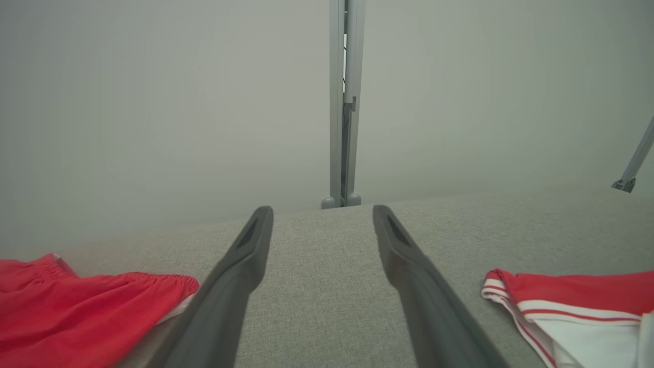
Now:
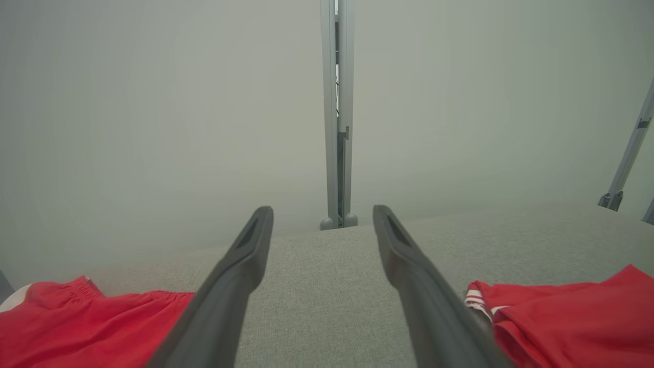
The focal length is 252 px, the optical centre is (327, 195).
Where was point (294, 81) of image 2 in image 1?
[296, 41]
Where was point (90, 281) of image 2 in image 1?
[59, 259]
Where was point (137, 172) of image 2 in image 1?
[122, 142]
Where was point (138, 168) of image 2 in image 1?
[123, 138]
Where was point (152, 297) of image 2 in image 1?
[127, 280]
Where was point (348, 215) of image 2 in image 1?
[351, 195]
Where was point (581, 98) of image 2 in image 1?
[604, 76]
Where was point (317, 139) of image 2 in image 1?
[320, 109]
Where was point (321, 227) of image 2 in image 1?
[322, 205]
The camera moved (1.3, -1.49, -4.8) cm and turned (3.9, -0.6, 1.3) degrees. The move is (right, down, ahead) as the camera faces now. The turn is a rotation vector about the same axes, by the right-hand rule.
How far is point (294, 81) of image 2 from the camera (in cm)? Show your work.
Same point in image 1: (296, 41)
Lens distortion: small
With the camera's turn undone = (296, 41) rotated by (-3.9, 0.6, -1.3) degrees = (297, 64)
Shift in y = 64 - 81 = -17 px
Pixels from centre = 64 - 195 = -131 px
Depth = (focal length * move down - pixels from centre * move ahead) / shift = (252 * (-1.49) - (-131) * (-4.8)) / (-17) = (-375.48 - 628.8) / (-17) = -1004.28 / (-17) = 59.1 cm
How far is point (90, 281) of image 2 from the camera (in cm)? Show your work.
Same point in image 1: (59, 259)
Lens distortion: too large to triangulate
Estimated depth ≈ 30.1 cm
